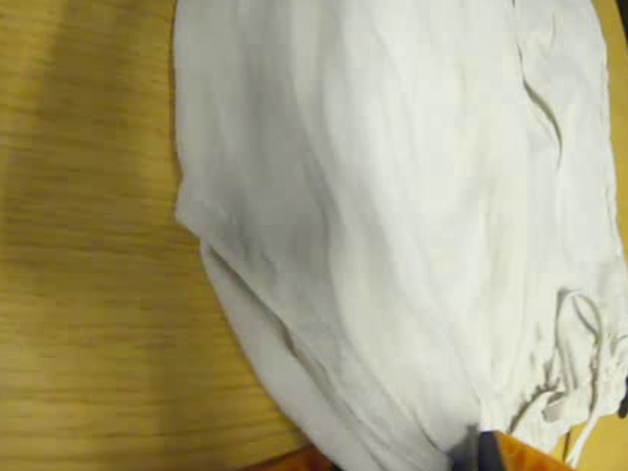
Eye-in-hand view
What is the depth value of the surface at x=50, y=14? Tell me briefly.
Roughly 9.0 centimeters from the viewpoint.
Estimate the distance between the camera and the surface at x=55, y=3. Tell me briefly.
Close to 9.0 centimeters.
Depth reading at the surface at x=298, y=402? Tell me briefly.
Estimated at 11.3 centimeters.
I need to know: is the surface at x=556, y=21 nearer the camera than the surface at x=172, y=14 is?
nope
Camera distance of the surface at x=30, y=97? Answer in a sentence.
I'd estimate 8.9 centimeters.
Please compute the straight-line distance between the surface at x=109, y=453 and the surface at x=30, y=97. Tell me briefly.
Somewhere around 8.9 centimeters.
